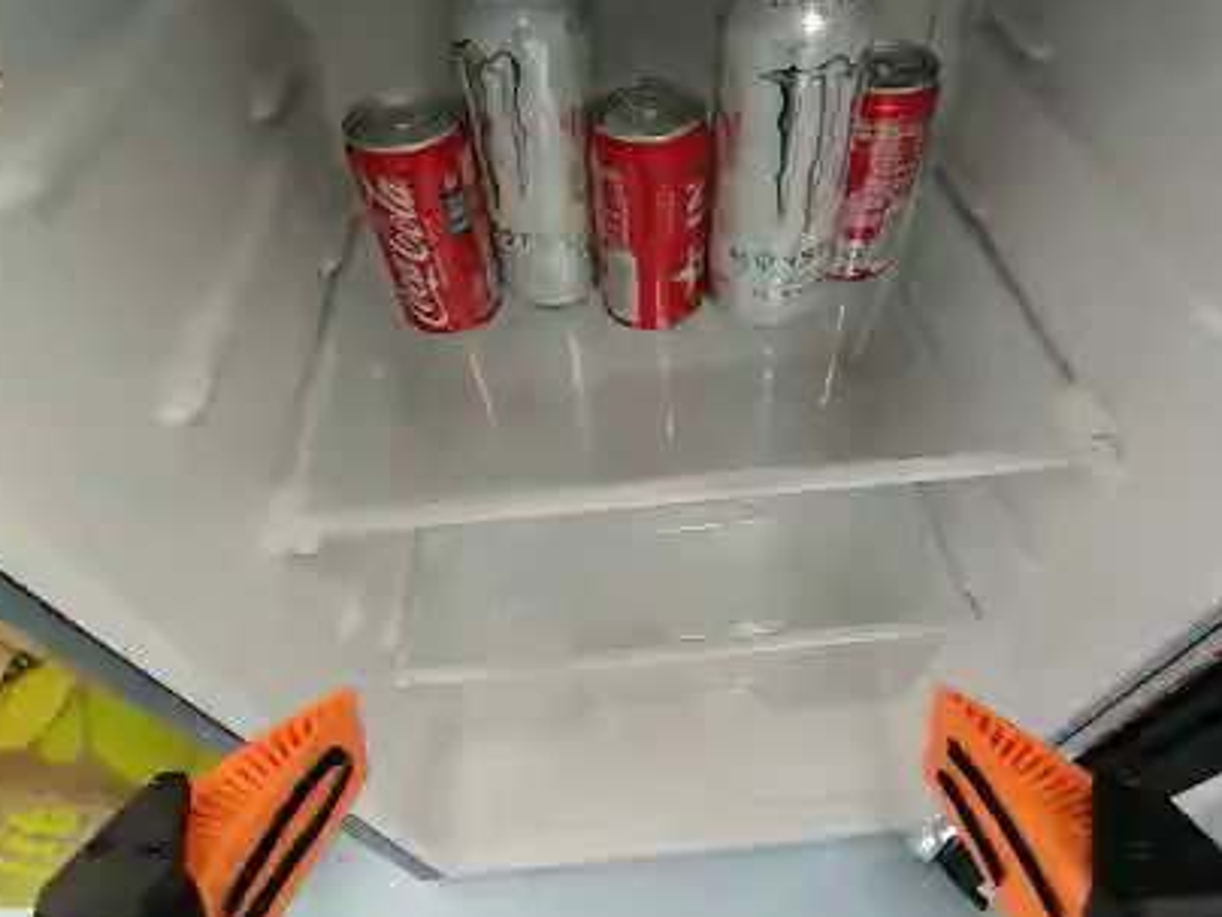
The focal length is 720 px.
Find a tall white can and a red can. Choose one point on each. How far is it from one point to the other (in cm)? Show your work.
Tall white can: pixel (524, 125), depth ≈ 32.6 cm
Red can: pixel (421, 216), depth ≈ 34.2 cm
Offset across the image ≈ 6.2 cm
Depth offset = 34.2 - 32.6 = 1.6 cm
Total distance = sqrt(offset across the image^2 + depth offset^2) = sqrt(6.2^2 + 1.6^2) = 6.4 cm
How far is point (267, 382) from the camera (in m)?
0.334
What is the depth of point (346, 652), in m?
0.403
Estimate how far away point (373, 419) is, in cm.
42.7
